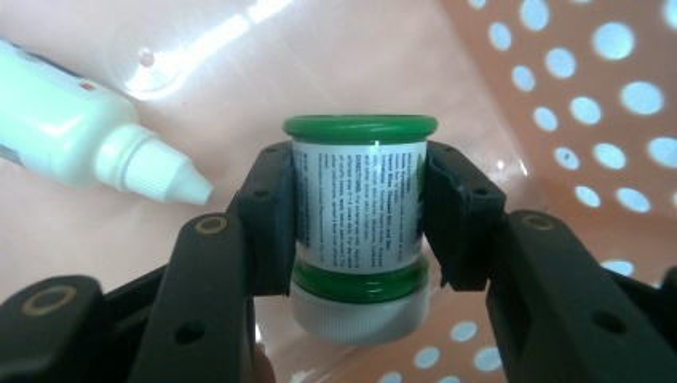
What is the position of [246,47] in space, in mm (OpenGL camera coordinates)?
(-32, 50, -120)

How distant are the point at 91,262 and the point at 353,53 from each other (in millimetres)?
119

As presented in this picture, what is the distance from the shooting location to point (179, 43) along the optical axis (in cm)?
11.8

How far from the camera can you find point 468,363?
0.103 meters

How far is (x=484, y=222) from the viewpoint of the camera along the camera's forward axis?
0.220ft

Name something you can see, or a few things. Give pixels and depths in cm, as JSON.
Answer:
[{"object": "small jar", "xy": [356, 224], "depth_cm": 7.6}, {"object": "white tube", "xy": [88, 134], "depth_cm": 9.3}, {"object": "pink basket", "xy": [575, 88], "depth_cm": 9.4}]

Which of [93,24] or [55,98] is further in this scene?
[93,24]

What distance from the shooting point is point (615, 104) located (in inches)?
3.41

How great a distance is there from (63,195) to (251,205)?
0.094m

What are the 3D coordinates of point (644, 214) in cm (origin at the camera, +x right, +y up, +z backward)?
(8.7, -0.6, -9.8)

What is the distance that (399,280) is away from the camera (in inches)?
3.34

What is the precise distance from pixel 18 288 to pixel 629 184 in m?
0.199

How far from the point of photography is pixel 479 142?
131 mm

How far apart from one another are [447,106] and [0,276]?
169mm

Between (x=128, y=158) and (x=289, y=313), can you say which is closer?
(x=128, y=158)

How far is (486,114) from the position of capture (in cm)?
13.0

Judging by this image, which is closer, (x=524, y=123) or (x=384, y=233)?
(x=384, y=233)

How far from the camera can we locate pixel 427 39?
0.410 feet
